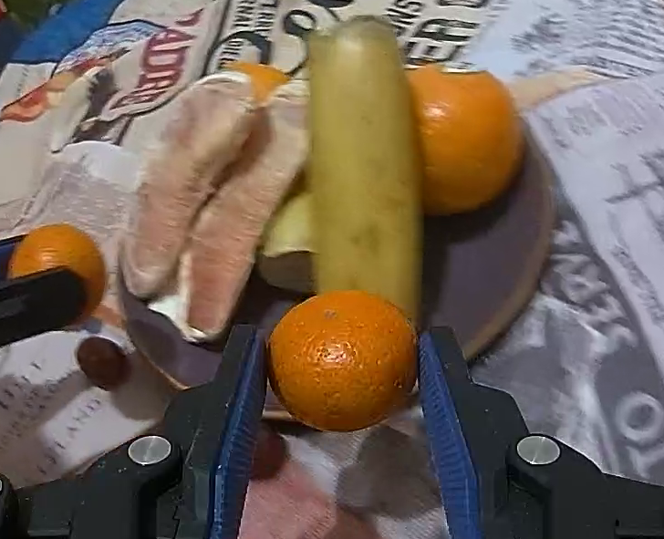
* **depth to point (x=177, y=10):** 89 cm
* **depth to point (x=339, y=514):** 17 cm
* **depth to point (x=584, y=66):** 26 cm
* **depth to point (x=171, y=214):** 23 cm
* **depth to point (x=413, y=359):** 12 cm
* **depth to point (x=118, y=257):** 27 cm
